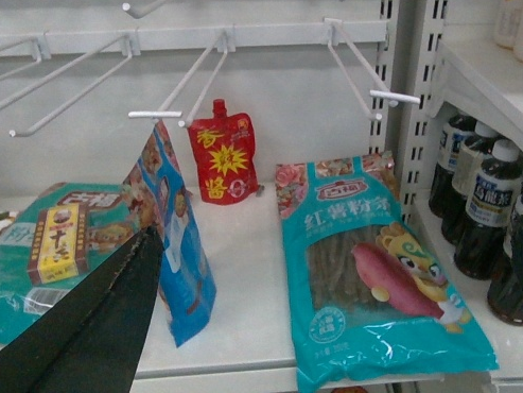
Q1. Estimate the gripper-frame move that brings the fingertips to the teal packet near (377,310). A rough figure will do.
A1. Approximately 81 millimeters to the right, 311 millimeters down and 227 millimeters forward.

